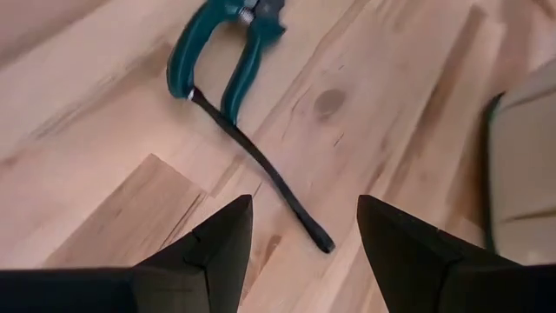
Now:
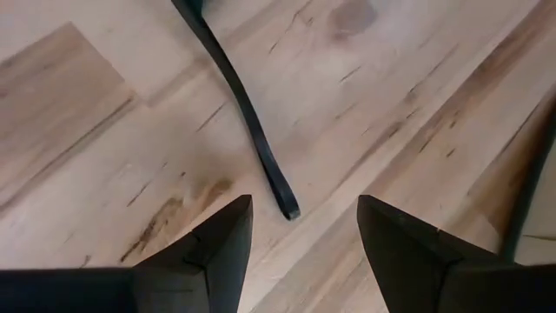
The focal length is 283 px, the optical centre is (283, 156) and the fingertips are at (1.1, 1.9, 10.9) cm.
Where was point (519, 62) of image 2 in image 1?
[448, 103]
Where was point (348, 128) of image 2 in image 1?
[348, 177]
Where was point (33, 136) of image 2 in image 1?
[145, 233]
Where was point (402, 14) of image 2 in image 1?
[361, 92]
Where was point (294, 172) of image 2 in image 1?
[322, 218]
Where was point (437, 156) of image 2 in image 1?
[415, 181]
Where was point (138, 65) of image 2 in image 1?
[199, 171]
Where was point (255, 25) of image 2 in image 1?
[268, 124]
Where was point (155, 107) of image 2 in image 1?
[216, 196]
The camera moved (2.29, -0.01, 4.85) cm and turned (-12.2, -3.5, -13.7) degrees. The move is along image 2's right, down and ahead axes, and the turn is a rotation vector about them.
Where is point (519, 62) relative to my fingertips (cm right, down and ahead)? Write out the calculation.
In image 1: (448, 103)
Lens distortion: small, but there's too little parallax to triangulate reliably
Depth ≈ 16.9 cm
Right of the camera ≈ 14.4 cm
Down from the camera ≈ -5.7 cm
Offset = (right, down, depth) − fingertips = (14.4, -5.7, 16.9) − (1.1, 1.9, 10.9) = (13.3, -7.6, 6.0) cm
Between the fingers? no
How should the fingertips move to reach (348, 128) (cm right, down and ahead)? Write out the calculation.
In image 1: (348, 177)
Lens distortion: small
Without the rotation = (348, 177) rotated by (12.2, 3.5, 13.7) degrees = (367, 134)
Disparity in x = 367 − 348 = 19 px
Pixels from centre = 367 − 283 = 84 px
Depth = (focal length × move right − pixels from centre × move ahead) ÷ disparity = (283 × 2.29 − 84 × 4.85) ÷ 19 = (648.07 − 407.4) ÷ 19 = 240.67 ÷ 19 = 12.7 cm
Right of the camera = (x − centre x) × depth ÷ focal length = (348 − 283) × 12.7 ÷ 283 = 2.9 cm
Down from the camera = (y − centre y) × depth ÷ focal length = (128 − 156) × 12.7 ÷ 283 = -1.3 cm
Offset = (right, down, depth) − fingertips = (2.9, -1.3, 12.7) − (1.1, 1.9, 10.9) = (1.8, -3.2, 1.8) cm
Between the fingers? no
